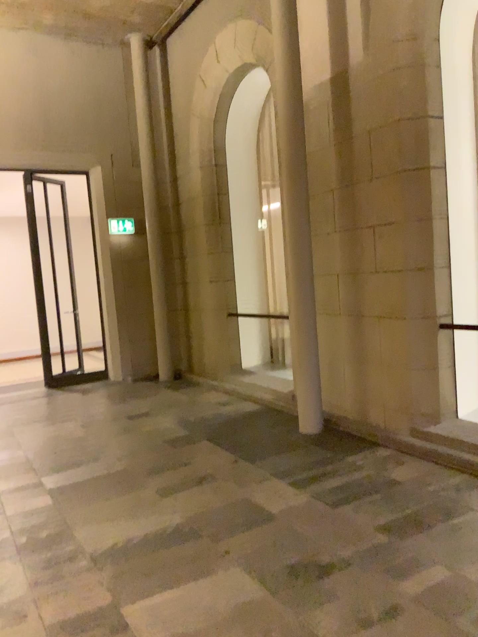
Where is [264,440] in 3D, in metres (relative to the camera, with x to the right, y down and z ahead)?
(0.23, 1.12, 4.60)

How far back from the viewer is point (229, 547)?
284 cm

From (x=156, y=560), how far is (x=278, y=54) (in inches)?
154

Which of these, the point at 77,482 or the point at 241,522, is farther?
the point at 77,482

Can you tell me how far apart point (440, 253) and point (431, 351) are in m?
0.78

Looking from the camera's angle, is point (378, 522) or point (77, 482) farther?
point (77, 482)

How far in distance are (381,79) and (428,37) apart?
1.43 feet

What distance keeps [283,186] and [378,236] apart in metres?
0.90

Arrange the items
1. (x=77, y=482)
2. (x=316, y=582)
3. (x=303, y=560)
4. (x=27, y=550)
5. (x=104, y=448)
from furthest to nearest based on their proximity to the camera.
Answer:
(x=104, y=448) > (x=77, y=482) > (x=27, y=550) > (x=303, y=560) > (x=316, y=582)

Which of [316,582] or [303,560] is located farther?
[303,560]

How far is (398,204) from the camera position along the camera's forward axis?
13.9ft

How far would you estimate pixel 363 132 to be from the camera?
4.46 m

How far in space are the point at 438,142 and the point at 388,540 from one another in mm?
3010

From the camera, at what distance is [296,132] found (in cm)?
454

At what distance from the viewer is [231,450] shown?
4.40 m

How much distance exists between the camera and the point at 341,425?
16.4 feet

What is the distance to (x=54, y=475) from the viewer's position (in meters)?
4.11

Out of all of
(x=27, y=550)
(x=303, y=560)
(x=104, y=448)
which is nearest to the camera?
(x=303, y=560)

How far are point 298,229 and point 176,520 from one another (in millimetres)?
2560

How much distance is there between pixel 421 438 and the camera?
415 cm

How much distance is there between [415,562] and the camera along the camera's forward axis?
257 centimetres

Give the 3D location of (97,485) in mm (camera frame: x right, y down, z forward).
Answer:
(-1022, 1261, 3852)

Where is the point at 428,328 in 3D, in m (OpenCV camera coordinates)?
(1.52, 0.14, 4.25)
